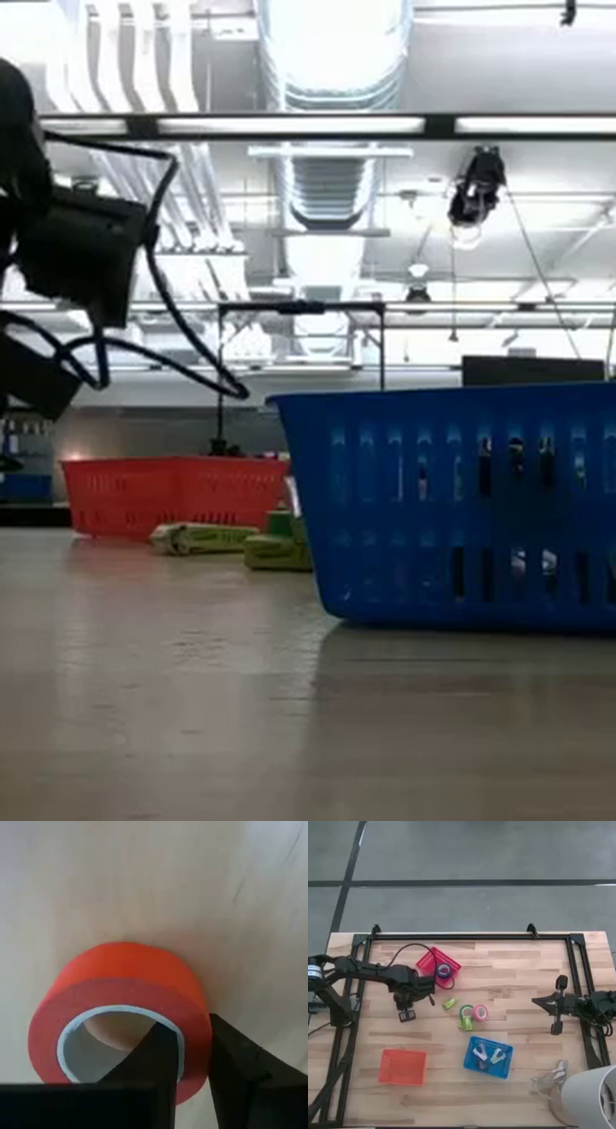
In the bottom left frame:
**Question:** how should the end effector move to reach the red-orange tape roll at column 118, row 1020, relative to itself
In cm, please.
**Answer:** Left: 2.8 centimeters, up: 0.3 centimeters and back: 0.1 centimeters.

